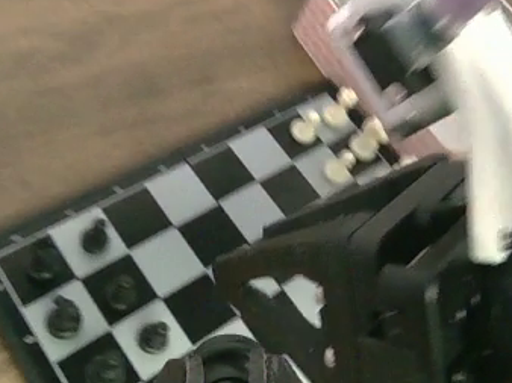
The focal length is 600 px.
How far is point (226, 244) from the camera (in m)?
0.35
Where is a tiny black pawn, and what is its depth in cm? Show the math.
Position in the image: (64, 315)
Edge pixels: (58, 338), (70, 301)
Size in the image = sqrt((70 - 58)**2 + (338 - 301)**2) = 39 px
Physical size ~ 1.9 cm
Depth = focal length * physical size / size in the image = 600 * 1.9 / 39 = 29.2 cm
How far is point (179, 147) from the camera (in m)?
0.38
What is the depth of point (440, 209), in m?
0.17
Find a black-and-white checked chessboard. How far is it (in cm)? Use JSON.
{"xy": [199, 202], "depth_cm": 35.8}
